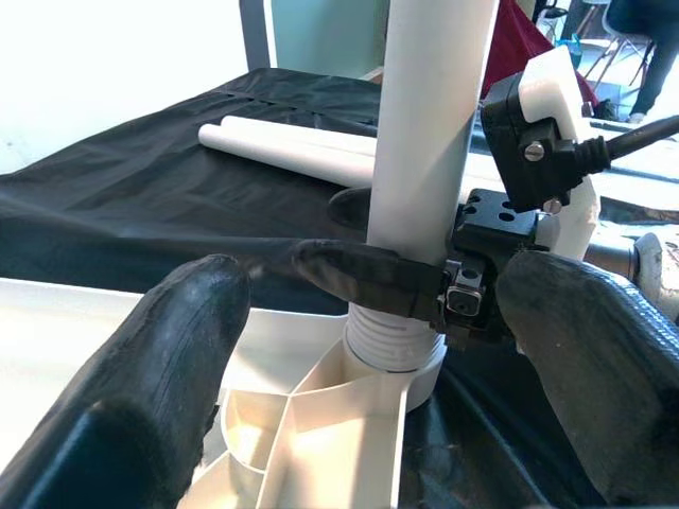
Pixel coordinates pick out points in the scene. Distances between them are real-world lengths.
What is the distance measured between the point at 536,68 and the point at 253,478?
214 mm

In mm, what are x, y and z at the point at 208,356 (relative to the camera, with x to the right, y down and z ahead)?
(-23, 17, 73)

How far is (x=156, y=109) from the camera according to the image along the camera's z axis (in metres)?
0.669

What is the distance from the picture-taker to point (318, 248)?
194 millimetres

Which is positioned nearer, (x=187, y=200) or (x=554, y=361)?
(x=554, y=361)

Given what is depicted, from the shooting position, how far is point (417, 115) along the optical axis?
167 mm

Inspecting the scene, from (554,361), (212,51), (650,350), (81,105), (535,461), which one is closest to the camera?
(650,350)

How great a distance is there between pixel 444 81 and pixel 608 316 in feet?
0.387

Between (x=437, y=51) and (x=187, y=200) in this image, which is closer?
(x=437, y=51)

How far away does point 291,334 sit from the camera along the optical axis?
265mm

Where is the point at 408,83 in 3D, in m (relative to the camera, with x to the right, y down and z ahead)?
(0.025, -0.067, 0.164)

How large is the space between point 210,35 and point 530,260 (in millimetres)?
819

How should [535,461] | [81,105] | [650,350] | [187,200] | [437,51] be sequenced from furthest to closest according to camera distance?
[81,105] → [187,200] → [535,461] → [437,51] → [650,350]

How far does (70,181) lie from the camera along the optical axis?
474mm

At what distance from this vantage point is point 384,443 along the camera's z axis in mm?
222

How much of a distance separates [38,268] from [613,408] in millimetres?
411

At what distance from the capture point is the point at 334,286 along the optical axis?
200 mm

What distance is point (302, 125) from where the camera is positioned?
60.7 cm

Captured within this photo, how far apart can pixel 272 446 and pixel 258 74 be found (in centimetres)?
75.9

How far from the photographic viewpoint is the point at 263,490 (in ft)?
0.623

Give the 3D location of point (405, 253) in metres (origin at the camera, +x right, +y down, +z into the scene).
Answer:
(0.029, -0.001, 0.198)

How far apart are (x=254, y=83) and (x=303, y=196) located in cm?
45.0

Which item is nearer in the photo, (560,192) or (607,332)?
(607,332)
